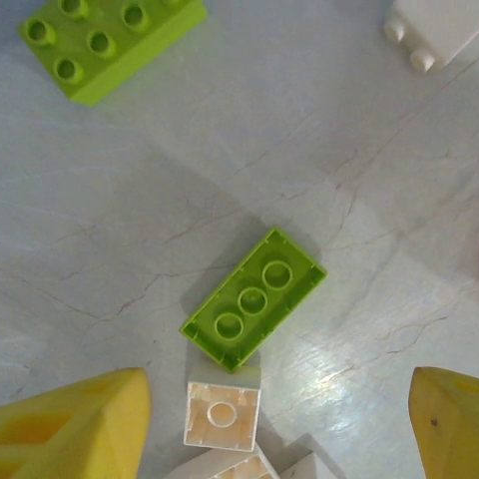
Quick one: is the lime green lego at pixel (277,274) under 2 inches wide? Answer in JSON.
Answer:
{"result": true}
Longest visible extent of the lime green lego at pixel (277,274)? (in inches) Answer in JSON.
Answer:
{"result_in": 2.5}
